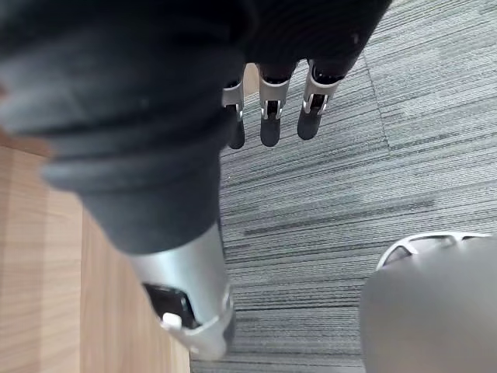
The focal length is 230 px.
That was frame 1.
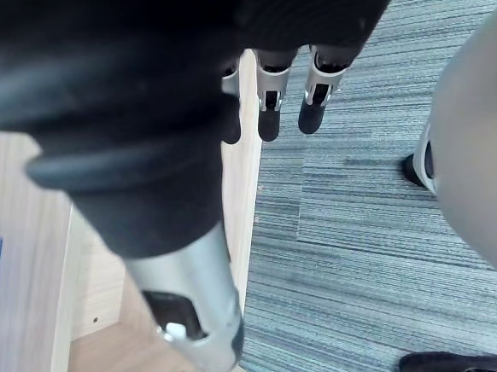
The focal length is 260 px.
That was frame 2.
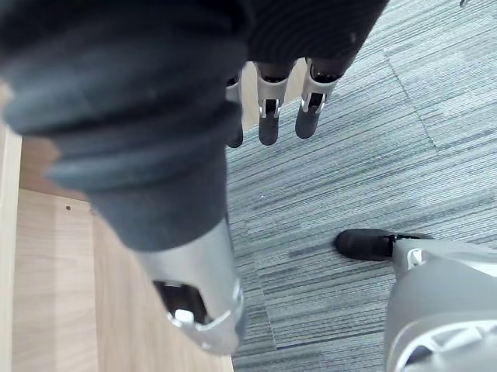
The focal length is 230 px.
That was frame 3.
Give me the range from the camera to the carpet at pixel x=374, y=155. 553 millimeters
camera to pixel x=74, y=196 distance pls 715 millimeters
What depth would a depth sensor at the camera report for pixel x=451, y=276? 190 millimeters
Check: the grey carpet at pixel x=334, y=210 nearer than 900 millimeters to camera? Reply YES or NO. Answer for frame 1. YES
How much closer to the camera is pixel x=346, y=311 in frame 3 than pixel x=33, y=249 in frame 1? 159 millimeters
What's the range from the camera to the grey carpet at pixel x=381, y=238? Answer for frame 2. 545 millimeters
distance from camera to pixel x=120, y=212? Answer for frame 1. 48 millimeters
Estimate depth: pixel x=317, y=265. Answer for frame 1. 549 millimeters
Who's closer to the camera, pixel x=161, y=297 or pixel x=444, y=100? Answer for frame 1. pixel x=161, y=297
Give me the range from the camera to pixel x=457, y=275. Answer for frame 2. 488 millimeters
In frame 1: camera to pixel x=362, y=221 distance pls 525 millimeters
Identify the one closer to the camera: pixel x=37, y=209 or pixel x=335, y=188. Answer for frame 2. pixel x=37, y=209
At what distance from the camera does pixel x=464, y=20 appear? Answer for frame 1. 491 millimeters
